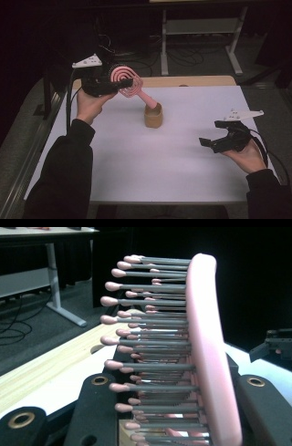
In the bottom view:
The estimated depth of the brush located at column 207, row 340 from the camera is 57 mm.
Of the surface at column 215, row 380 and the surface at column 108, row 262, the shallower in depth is the surface at column 215, row 380.
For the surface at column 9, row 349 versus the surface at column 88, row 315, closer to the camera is the surface at column 9, row 349.
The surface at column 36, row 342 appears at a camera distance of 1451 mm.
